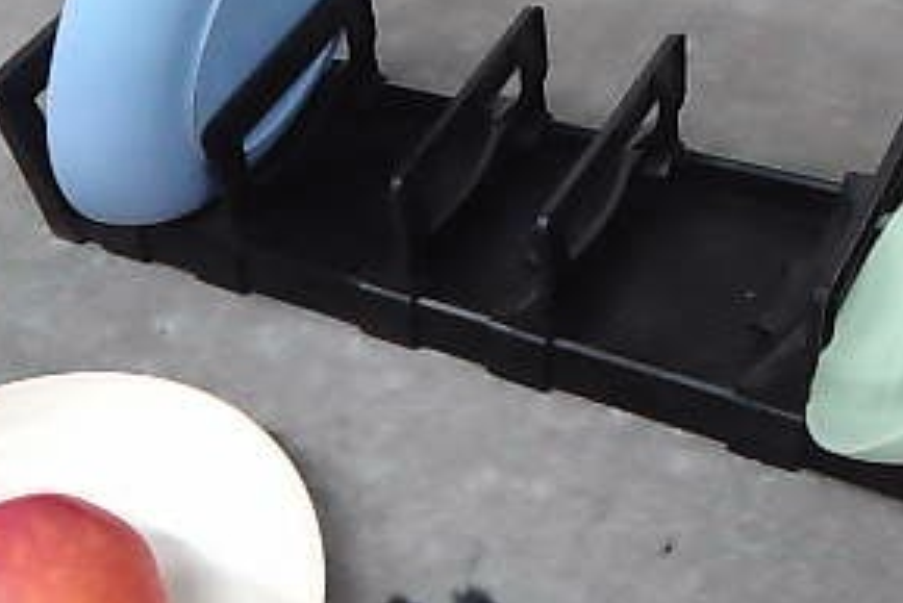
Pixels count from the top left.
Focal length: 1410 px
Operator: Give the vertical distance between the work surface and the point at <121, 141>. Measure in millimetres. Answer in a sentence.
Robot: It's 92 mm up.
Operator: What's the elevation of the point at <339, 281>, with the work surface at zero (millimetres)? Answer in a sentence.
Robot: Its height is 18 mm.
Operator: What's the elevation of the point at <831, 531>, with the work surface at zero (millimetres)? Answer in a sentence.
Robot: Its height is 0 mm.
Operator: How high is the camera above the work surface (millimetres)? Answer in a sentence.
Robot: It's 382 mm up.
